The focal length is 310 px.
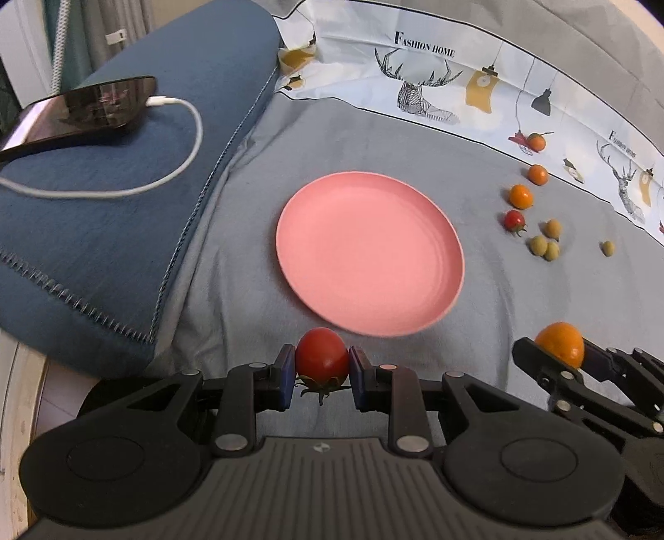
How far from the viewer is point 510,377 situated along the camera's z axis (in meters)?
0.269

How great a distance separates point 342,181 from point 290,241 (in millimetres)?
102

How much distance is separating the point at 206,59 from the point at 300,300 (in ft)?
0.958

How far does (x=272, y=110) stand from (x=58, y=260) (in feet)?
1.297

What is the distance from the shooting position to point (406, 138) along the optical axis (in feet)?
1.433

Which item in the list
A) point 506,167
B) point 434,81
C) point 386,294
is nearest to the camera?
point 386,294

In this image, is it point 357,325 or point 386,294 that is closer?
point 357,325

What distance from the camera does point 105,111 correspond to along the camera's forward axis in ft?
0.535

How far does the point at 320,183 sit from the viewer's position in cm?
33.5

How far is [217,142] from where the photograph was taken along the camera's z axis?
30.7cm

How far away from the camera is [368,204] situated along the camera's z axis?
0.348 meters

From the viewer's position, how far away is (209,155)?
0.294 metres

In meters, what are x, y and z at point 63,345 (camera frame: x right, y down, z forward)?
(-0.158, 0.041, 0.134)

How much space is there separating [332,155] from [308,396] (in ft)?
0.978

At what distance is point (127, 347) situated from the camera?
0.609 feet

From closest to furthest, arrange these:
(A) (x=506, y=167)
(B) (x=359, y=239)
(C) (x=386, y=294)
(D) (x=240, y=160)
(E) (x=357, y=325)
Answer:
(E) (x=357, y=325)
(C) (x=386, y=294)
(B) (x=359, y=239)
(D) (x=240, y=160)
(A) (x=506, y=167)

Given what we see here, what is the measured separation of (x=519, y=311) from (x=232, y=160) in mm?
396

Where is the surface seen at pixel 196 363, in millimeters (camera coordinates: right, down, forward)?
(-109, 73, 241)

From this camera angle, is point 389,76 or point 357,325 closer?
point 357,325

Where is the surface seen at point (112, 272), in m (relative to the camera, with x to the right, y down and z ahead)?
(-0.143, -0.004, 0.173)

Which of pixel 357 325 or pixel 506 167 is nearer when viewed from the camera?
pixel 357 325

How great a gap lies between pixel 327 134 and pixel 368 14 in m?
0.304

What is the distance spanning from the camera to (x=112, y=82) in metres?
0.179
